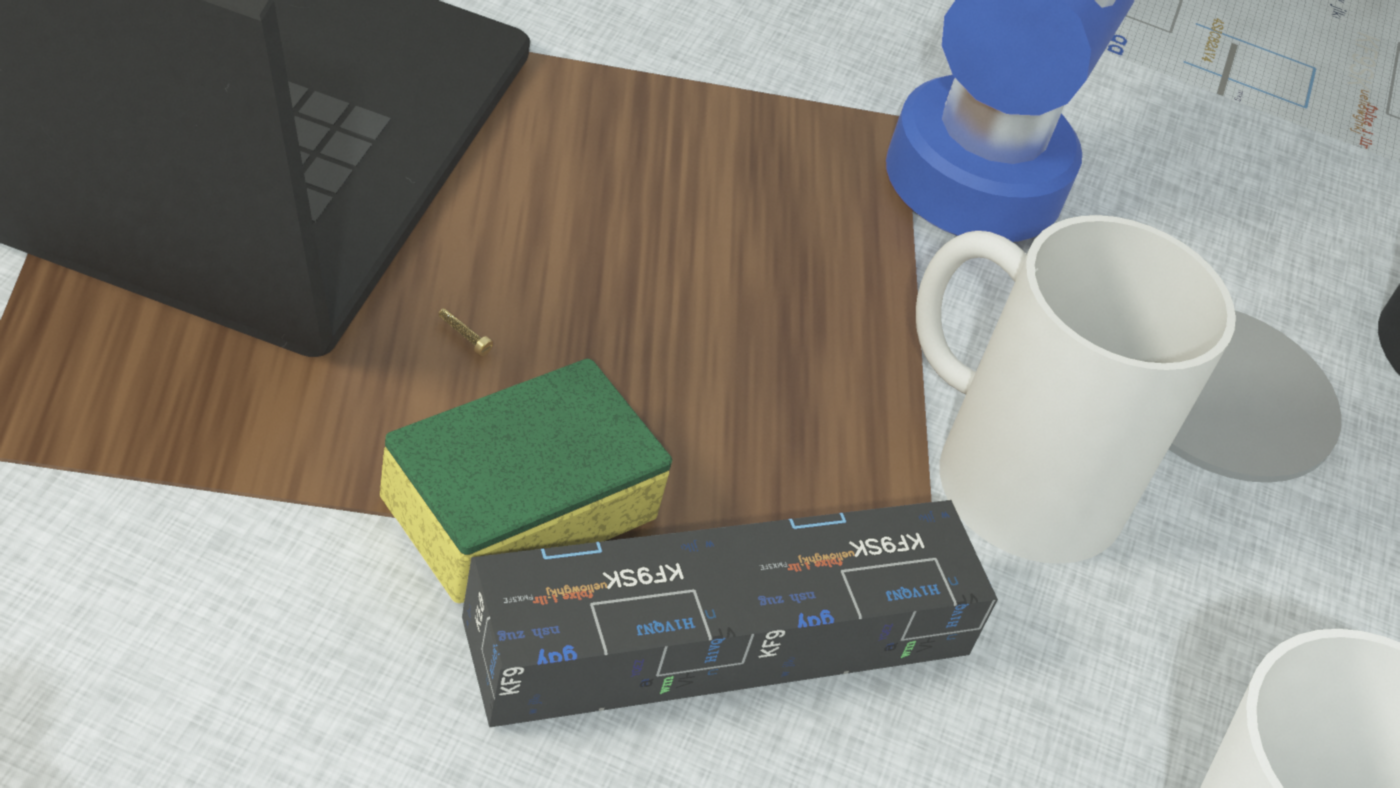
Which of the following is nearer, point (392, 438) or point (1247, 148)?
point (392, 438)

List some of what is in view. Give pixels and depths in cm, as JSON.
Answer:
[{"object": "box", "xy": [721, 610], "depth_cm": 62.1}, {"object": "mug", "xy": [1067, 399], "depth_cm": 65.2}]

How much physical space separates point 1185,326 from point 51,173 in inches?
16.24

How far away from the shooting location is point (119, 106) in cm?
59.4

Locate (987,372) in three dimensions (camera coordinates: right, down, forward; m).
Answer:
(0.106, -0.008, 0.687)

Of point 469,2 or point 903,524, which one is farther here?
point 469,2

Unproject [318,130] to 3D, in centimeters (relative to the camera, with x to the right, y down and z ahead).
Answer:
(-15.9, -11.0, 77.8)

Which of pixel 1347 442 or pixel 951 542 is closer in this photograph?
pixel 951 542

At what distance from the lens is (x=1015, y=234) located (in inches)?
32.46

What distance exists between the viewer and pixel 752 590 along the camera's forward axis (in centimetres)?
62.9

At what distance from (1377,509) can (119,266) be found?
1.675ft

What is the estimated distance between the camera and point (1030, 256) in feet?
2.169

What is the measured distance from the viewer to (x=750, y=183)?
0.827m

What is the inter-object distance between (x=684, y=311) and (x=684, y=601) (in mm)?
177

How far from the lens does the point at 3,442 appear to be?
2.155 feet

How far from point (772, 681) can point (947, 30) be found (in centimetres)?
28.9

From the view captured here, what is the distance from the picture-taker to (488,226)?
77.7cm

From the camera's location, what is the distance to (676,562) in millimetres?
631
